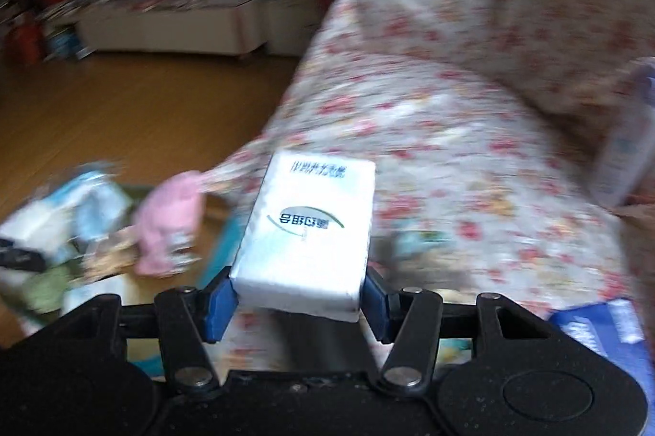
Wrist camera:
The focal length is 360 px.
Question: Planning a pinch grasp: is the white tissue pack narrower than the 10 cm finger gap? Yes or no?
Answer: yes

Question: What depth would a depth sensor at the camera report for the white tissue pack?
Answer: 12.2 cm

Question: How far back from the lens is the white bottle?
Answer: 32.1 cm

